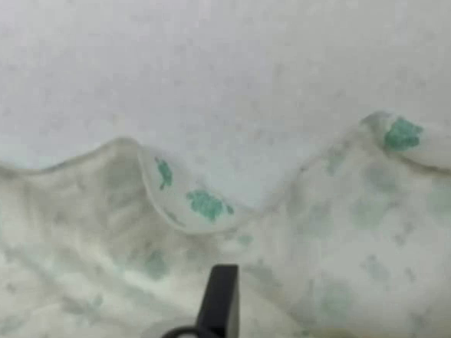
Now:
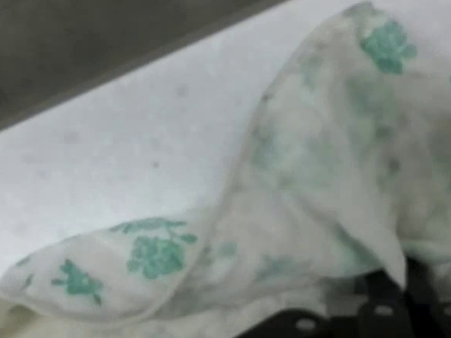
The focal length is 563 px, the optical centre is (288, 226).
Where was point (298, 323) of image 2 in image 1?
on the gripper
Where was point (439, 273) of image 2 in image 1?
moved
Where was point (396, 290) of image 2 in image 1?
on the gripper
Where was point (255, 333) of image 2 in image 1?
on the gripper
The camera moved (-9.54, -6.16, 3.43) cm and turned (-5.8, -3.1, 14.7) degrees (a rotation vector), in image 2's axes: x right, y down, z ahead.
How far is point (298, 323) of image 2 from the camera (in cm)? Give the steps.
In image 1: it moves with the camera, so can't triangulate
Depth ~ 11.9 cm
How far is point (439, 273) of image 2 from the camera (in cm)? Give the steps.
In image 1: it moved, so can't triangulate
Depth ~ 15.1 cm
